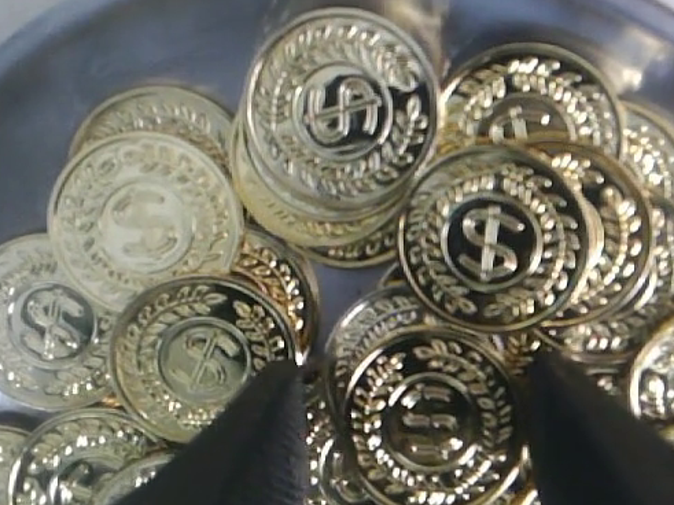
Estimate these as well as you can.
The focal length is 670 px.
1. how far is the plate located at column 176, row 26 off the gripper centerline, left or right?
4.2 centimetres left
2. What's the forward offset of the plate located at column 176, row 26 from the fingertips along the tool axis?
2.4 centimetres
